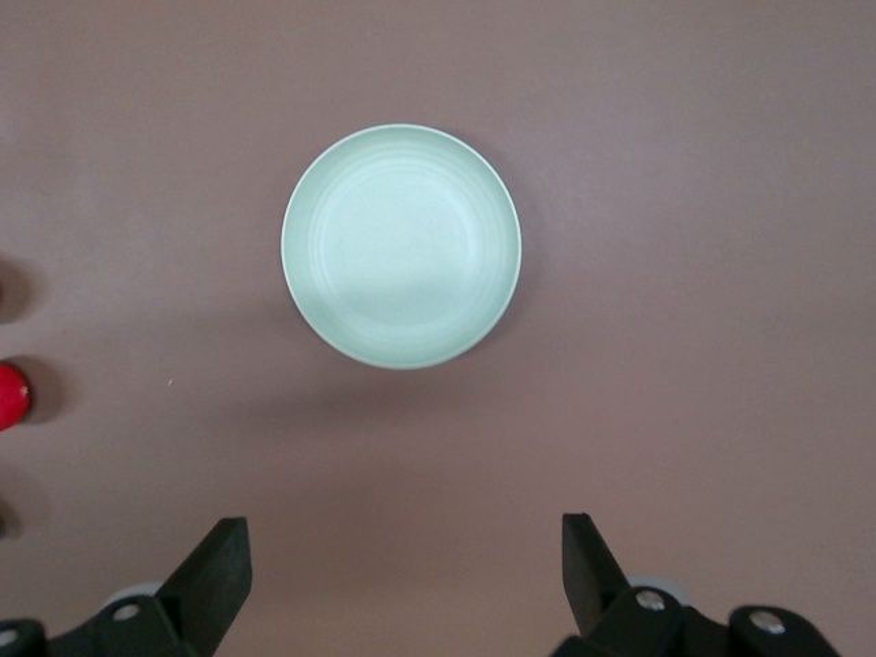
Estimate depth: the green plate @ 400,240.
Answer:
51.6 centimeters.
How far across, left or right, is the green plate @ 400,240 from the jaws?
Answer:
2.6 centimeters left.
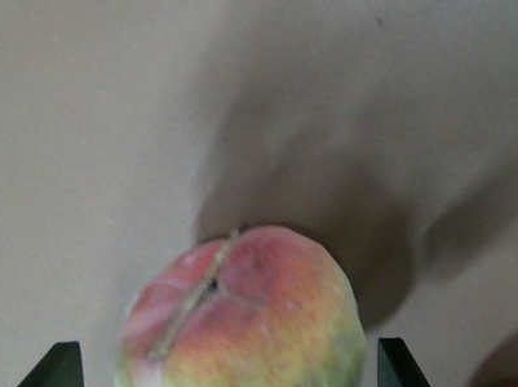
Estimate depth: the peach @ 244,345.
Answer:
12.4 centimeters.
How far across, left or right, is the peach @ 244,345 from the jaws?
Answer:
0.6 centimeters right.
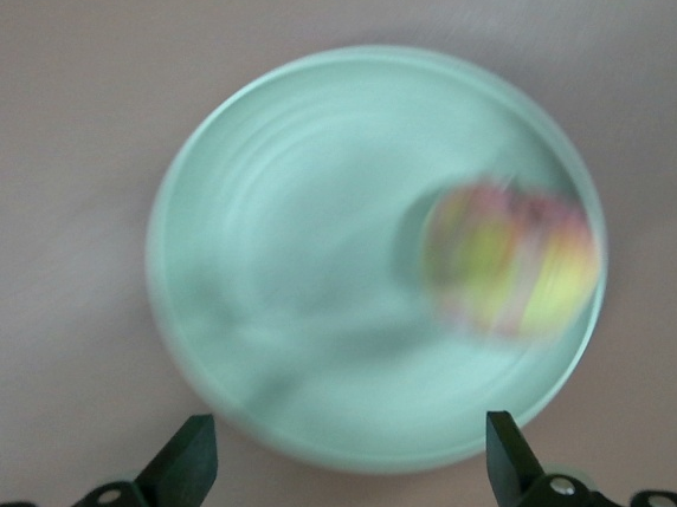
Estimate depth: the green plate @ 296,319.
Answer:
26.5 centimeters.
How far across, left or right, is the green plate @ 296,319 from the jaws?
Answer:
3.7 centimeters left.
